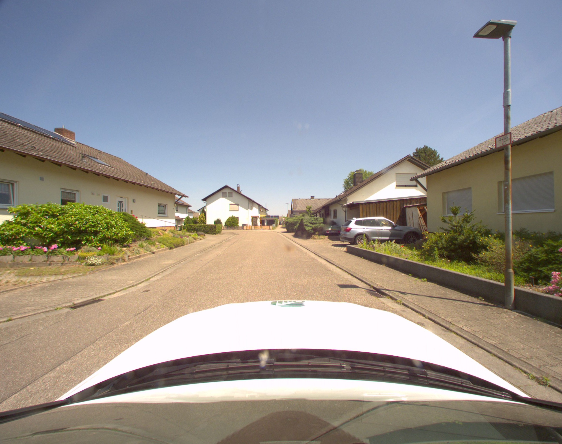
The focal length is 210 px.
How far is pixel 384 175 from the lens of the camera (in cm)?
1837

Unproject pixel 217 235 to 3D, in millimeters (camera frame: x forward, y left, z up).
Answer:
(24287, 7795, -1668)

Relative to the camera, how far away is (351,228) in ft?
39.4

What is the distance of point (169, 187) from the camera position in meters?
20.9

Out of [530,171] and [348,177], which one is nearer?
[530,171]

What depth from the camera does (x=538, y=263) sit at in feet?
13.9

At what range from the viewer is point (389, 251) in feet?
27.7

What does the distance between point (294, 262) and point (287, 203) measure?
3138 centimetres

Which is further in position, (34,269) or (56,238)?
(56,238)

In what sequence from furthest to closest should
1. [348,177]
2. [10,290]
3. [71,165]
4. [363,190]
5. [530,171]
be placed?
[348,177] → [363,190] → [71,165] → [530,171] → [10,290]

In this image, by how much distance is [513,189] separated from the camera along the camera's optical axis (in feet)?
25.1

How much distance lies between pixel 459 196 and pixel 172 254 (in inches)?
558

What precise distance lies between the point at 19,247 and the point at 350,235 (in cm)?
1370

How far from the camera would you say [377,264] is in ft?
24.3

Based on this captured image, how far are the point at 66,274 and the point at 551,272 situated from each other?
37.0 ft

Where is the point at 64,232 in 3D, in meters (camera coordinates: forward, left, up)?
(7.51, 7.89, -0.40)

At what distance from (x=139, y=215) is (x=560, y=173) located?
69.5 feet

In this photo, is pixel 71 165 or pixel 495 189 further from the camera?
pixel 71 165

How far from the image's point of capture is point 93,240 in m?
7.89

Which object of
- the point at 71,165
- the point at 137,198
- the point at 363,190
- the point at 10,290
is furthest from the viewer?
the point at 363,190

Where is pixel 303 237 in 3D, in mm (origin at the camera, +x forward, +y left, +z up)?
(20564, -1756, -1588)

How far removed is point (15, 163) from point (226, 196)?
37242mm

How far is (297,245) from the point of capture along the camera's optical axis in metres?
14.5
